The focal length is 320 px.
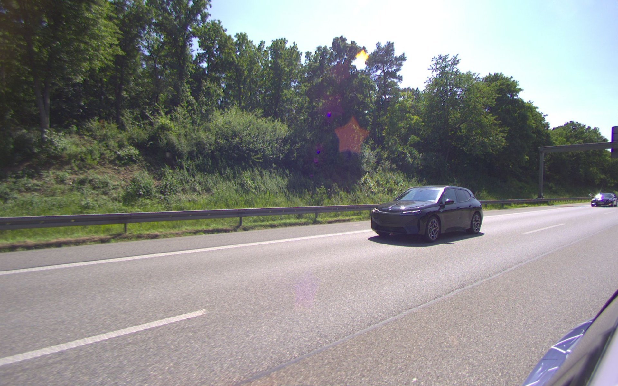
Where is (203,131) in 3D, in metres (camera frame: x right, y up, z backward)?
(-6.37, 3.52, -20.09)

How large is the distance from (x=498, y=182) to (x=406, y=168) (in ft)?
66.4

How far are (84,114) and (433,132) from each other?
35.6 meters

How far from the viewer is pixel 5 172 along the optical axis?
1272 centimetres

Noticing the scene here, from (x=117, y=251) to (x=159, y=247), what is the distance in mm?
941

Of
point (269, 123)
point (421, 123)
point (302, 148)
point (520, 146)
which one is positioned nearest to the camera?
point (302, 148)

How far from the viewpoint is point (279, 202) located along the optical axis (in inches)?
690

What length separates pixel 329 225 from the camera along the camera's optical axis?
13691 millimetres

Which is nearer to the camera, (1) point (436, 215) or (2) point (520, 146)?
(1) point (436, 215)

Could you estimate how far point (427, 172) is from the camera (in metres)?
34.4

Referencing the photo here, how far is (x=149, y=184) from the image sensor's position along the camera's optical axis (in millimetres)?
14837

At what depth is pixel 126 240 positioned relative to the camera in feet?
31.2

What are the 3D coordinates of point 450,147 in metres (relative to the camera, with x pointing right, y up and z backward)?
(17.47, 4.87, -38.40)

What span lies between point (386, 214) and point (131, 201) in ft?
35.4

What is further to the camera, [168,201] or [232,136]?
[232,136]

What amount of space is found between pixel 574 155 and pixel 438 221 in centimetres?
8700

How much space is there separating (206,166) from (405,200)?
38.9ft

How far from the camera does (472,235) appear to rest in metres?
10.6

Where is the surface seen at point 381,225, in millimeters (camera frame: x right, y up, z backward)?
(2486, -1122, -10303)

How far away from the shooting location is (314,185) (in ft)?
69.9

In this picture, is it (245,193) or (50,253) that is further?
(245,193)

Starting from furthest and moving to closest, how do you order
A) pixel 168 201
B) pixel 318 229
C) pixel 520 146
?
pixel 520 146
pixel 168 201
pixel 318 229

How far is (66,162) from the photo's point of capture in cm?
1448
